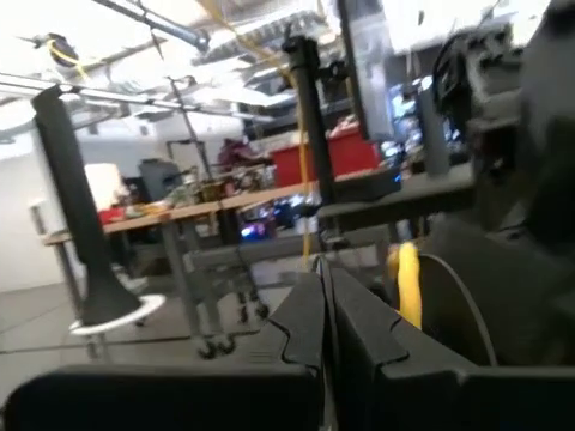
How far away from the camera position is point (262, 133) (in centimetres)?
551.4

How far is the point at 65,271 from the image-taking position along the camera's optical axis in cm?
296.0

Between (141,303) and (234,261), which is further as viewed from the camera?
(234,261)

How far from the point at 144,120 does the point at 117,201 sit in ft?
8.439

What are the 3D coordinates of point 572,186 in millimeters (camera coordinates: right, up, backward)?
(108, 11, -144)

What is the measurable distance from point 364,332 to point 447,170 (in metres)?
0.988

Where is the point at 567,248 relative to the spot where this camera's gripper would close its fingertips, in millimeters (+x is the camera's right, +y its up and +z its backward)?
(111, 6, -58)

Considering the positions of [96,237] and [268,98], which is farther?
[268,98]

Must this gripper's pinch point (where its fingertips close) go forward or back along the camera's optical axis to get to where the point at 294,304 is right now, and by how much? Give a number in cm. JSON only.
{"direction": "back", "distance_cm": 3.0}

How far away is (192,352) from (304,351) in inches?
109.87

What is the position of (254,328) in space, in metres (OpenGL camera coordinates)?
(-0.235, -0.806, -2.756)

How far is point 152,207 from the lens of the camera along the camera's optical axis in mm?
2569

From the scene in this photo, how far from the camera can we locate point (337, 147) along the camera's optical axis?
174.2 centimetres

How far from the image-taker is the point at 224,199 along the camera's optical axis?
2233 millimetres

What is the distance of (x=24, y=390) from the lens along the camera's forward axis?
3.5cm

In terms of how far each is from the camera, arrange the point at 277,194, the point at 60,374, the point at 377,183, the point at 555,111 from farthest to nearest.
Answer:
1. the point at 277,194
2. the point at 377,183
3. the point at 555,111
4. the point at 60,374

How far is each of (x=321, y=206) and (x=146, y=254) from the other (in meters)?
2.831

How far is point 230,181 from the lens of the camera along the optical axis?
2381mm

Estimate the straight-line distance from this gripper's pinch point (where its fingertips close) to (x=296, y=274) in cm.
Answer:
240.5

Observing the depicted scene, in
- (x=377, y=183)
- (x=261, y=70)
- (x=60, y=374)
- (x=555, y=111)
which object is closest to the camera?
(x=60, y=374)

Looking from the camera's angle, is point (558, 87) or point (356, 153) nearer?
point (558, 87)

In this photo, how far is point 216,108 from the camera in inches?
210.95

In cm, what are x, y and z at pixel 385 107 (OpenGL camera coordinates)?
(22.9, 25.4, -90.8)

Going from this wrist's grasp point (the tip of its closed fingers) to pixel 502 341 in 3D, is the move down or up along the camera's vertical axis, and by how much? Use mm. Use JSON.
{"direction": "down", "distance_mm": 34}

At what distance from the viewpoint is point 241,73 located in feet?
17.233

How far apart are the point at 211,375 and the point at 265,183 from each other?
2.235 meters

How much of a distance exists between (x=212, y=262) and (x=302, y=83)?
1670 mm
